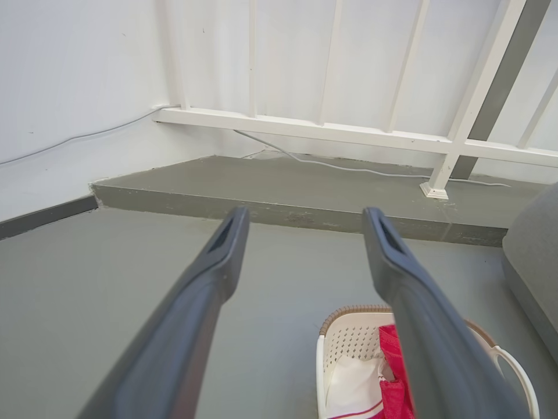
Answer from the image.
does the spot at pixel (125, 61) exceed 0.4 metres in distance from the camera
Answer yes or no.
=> yes
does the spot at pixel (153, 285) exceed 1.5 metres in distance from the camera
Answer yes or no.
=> no
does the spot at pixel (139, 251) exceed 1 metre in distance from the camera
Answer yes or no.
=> no
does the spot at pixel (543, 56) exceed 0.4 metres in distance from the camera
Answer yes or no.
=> yes
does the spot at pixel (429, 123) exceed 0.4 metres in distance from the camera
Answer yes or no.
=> yes
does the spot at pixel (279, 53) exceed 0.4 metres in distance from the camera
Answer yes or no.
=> yes
